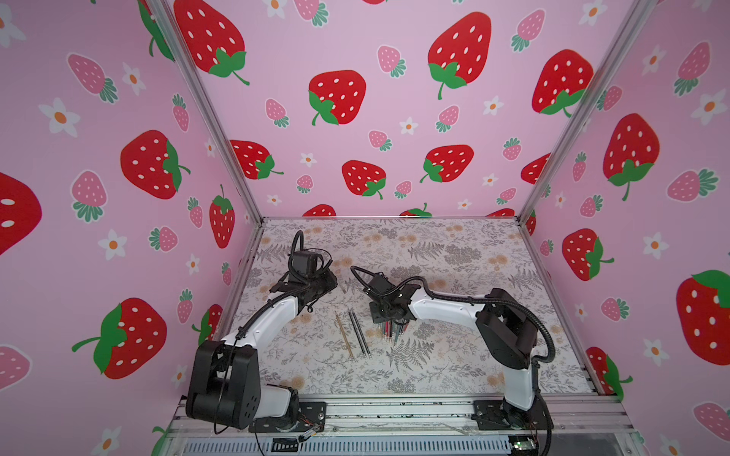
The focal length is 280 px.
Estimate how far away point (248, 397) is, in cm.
43.3
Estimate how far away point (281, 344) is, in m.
0.889
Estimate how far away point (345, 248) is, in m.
1.142
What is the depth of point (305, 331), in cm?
91.5
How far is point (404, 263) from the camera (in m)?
1.090
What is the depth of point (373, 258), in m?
1.107
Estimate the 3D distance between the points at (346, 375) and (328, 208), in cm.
70.1
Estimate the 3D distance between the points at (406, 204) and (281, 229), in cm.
55.4
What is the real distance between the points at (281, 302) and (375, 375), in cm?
41.3
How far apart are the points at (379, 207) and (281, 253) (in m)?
0.456
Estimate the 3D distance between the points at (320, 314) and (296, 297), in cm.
35.8
